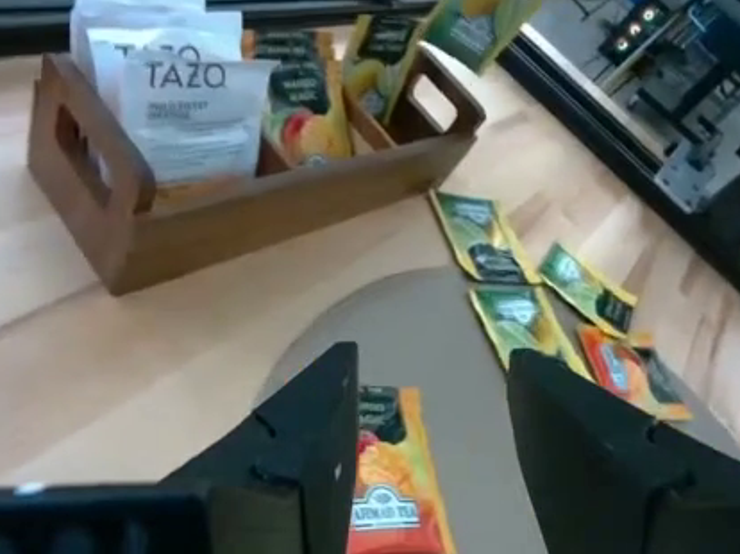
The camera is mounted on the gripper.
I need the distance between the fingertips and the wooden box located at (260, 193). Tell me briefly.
6.6 inches away.
